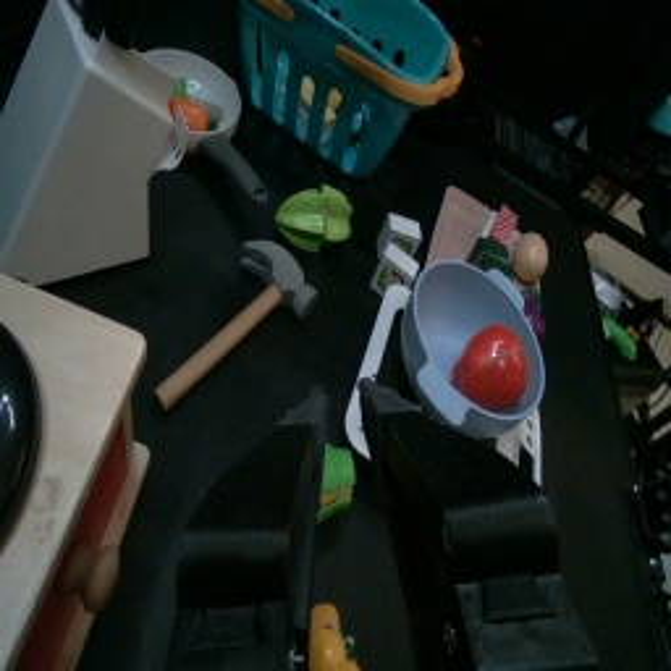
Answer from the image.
camera to the pale slab seen at (87,134) distance pls
Give it in centimetres. Answer: 23.4cm
How far away from the viewer does the wooden hammer seen at (237,328) sit, in centimetres? Answer: 29.1cm
Checking: how far is the wooden hammer seen at (237,328) from the pale slab seen at (87,134), in centimetres? Answer: 12.4cm
Between the surface at (305,368) and the surface at (1,386), which is nearer the lens? Answer: the surface at (1,386)
